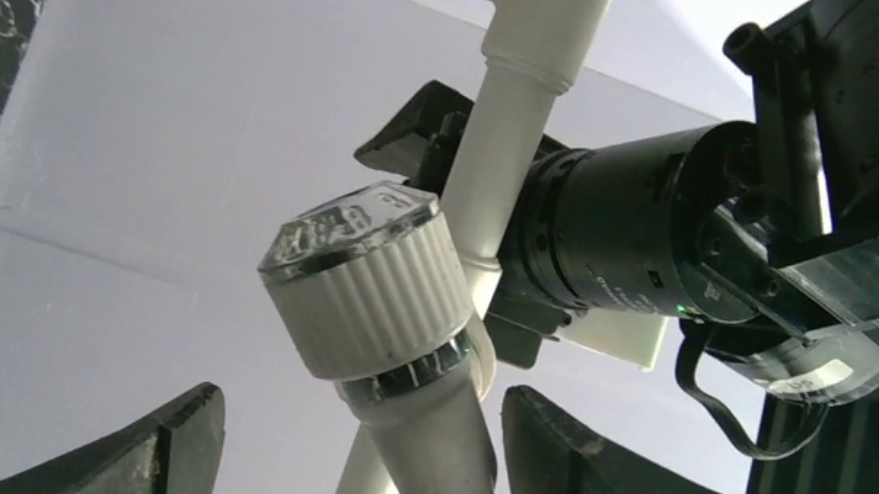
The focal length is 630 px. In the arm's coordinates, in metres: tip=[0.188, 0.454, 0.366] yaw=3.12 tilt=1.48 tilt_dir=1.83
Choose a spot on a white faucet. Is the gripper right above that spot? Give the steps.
White faucet: pixel (372, 305)
Going straight down, the gripper lands: left of the image
Gap right in the image ≈ 0.037 m
Gap up in the image ≈ 0.021 m
Image right, in the arm's axes = (cos(yaw), sin(yaw)) = (cos(3.12), sin(3.12)) = (-1.000, 0.022)
Image up, in the arm's axes = (-sin(yaw), cos(yaw)) = (-0.022, -1.000)
Move = gap right * image right + gap up * image up = 0.037 * (-1.000, 0.022) + 0.021 * (-0.022, -1.000) = (-0.037, -0.020) m
Target = tip + move = (0.188, 0.454) + (-0.037, -0.020) = (0.151, 0.434) m
Length of the move = sqrt((-0.037)^2 + (-0.020)^2) = 0.042 m
Lined up (within 0.02 m)? 0.042 >= 0.02, so no
